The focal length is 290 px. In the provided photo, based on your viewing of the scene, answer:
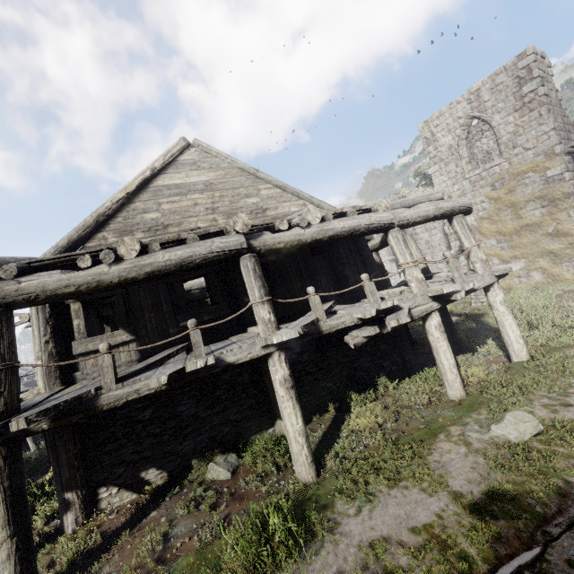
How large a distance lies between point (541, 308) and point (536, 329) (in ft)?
10.8

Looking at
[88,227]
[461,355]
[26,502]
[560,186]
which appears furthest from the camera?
[560,186]

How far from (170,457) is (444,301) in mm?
7783

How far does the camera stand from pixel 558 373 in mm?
6422

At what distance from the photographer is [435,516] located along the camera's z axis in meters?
3.89

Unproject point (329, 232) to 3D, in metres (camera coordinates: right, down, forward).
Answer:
(1.04, -1.32, 7.00)

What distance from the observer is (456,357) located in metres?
9.48

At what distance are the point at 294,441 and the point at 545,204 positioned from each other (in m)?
16.8

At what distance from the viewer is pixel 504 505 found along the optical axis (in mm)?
3758

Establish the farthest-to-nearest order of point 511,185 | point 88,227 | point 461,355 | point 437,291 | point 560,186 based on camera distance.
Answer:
1. point 511,185
2. point 560,186
3. point 461,355
4. point 88,227
5. point 437,291

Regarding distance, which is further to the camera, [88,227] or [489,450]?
[88,227]

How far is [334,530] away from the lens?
404 cm

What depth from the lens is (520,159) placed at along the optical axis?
14.6m

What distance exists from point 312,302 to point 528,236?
15.0 meters

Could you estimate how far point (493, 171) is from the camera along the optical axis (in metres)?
15.7

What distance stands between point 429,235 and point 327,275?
1218 cm

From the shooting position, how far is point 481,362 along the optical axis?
884cm

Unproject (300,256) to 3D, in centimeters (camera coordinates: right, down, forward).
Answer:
(44, -99, 915)

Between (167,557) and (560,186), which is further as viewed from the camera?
(560,186)

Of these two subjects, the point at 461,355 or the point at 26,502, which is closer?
the point at 26,502

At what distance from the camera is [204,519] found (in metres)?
5.31

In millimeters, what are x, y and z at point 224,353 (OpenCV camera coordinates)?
(-1197, 1283, 5512)

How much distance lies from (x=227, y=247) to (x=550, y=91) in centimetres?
1832
